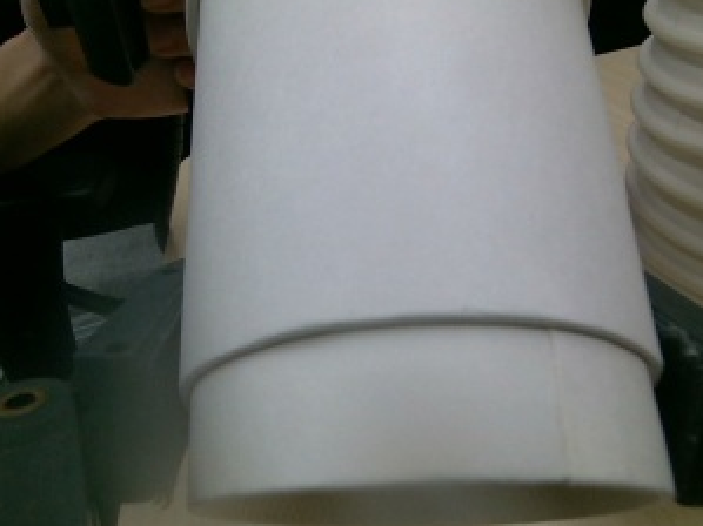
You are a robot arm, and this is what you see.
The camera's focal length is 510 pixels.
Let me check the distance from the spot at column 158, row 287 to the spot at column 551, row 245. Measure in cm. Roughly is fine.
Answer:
6cm
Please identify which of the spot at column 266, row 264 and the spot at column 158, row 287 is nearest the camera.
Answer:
the spot at column 266, row 264
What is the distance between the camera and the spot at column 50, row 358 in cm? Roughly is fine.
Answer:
46cm
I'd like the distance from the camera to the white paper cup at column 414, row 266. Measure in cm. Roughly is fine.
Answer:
6cm
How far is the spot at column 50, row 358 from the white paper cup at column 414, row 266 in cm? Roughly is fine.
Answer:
50cm
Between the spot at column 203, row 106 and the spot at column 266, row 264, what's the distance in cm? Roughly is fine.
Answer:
3cm
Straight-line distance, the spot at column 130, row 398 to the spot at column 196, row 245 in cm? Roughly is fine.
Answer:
2cm
